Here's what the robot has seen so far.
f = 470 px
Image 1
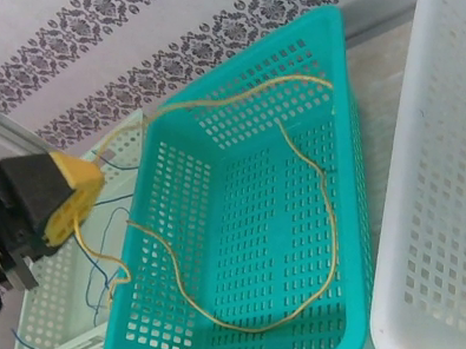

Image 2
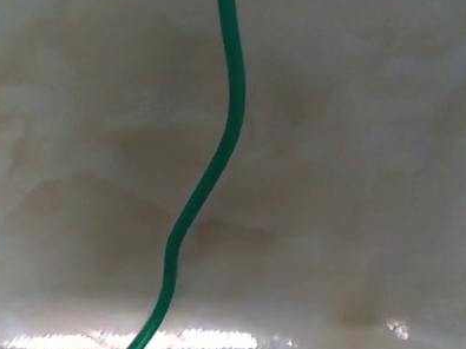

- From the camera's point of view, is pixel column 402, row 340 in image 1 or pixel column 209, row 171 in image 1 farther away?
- pixel column 209, row 171 in image 1
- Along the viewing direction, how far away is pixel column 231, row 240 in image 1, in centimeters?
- about 54.0cm
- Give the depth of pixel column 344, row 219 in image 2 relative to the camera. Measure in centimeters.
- about 10.8cm
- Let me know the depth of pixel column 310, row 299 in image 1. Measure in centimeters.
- about 42.9cm
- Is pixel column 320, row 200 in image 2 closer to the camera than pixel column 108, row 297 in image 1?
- yes
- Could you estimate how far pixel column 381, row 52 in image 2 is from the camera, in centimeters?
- about 10.2cm
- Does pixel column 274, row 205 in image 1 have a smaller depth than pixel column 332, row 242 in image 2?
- no
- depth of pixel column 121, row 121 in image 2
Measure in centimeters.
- about 10.4cm
